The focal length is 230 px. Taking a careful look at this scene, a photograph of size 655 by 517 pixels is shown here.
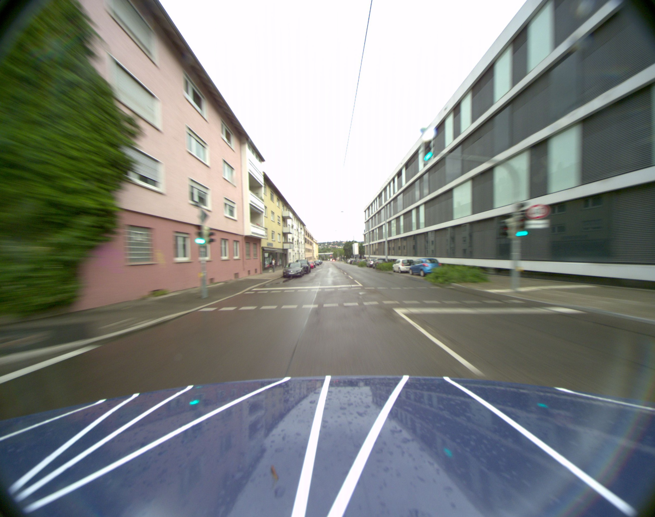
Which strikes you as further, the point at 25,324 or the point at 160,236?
the point at 160,236

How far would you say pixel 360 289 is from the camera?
12.6m

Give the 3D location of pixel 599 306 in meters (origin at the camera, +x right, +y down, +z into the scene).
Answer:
(8.36, 1.40, 7.10)

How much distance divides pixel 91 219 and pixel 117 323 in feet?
10.6

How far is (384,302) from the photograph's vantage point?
8.53 metres

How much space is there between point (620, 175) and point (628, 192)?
776 mm

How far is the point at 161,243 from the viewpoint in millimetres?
10345

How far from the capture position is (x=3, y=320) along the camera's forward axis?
529cm

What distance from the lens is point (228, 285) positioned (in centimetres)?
1472

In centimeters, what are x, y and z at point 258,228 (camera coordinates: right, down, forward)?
(-688, -316, 2254)

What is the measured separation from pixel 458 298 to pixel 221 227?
48.6ft

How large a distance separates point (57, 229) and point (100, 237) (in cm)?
106

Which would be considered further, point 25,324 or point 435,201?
point 435,201

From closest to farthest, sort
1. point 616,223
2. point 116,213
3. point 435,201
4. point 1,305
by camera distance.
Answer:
1. point 1,305
2. point 116,213
3. point 616,223
4. point 435,201

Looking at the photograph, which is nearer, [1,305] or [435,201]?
[1,305]

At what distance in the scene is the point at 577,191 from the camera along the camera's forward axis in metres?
10.7

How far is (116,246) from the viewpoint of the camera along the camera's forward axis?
8139 millimetres

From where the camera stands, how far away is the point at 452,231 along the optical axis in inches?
873

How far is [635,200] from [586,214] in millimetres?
1702

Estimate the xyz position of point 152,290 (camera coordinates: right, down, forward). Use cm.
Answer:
(-746, 125, 976)

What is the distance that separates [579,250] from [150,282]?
19524mm

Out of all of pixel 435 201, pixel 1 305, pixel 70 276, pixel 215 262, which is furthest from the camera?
pixel 435 201

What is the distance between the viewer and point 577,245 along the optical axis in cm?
1103
